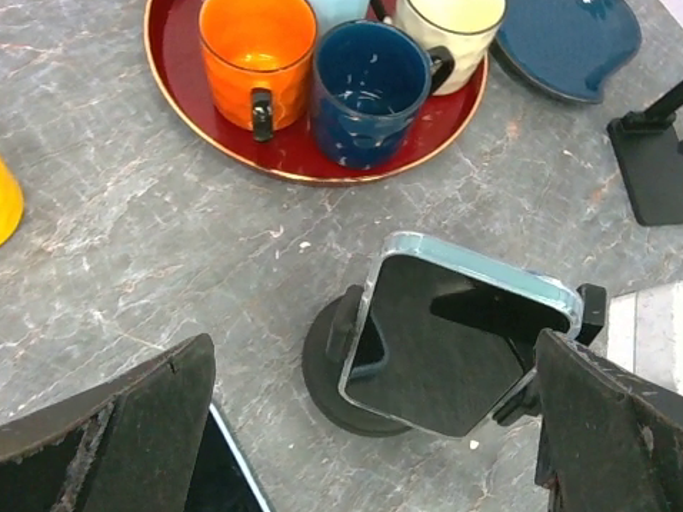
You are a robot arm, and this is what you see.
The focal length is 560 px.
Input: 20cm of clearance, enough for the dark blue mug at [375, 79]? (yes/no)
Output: Yes.
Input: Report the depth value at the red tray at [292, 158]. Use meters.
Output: 0.47m.
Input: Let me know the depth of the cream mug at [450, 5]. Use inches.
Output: 18in.
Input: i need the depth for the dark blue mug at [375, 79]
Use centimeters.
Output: 47cm.
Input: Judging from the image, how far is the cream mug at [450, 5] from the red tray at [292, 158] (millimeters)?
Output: 178mm.
